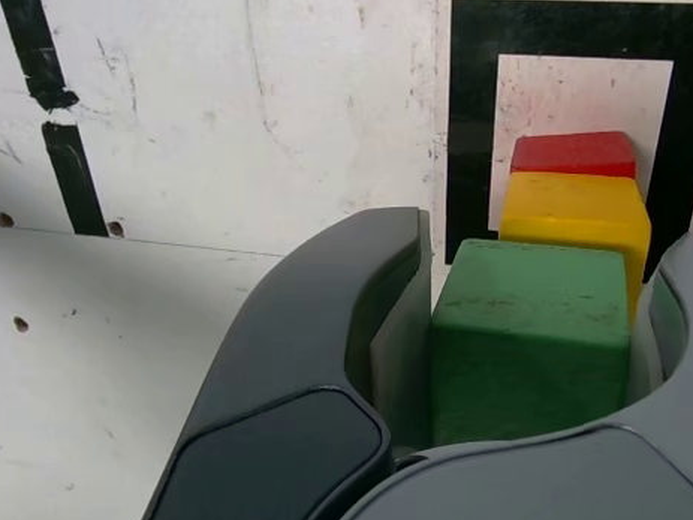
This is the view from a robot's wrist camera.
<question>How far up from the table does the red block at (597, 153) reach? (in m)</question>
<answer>Around 0.038 meters</answer>
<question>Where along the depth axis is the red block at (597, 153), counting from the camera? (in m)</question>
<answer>Around 0.196 meters</answer>
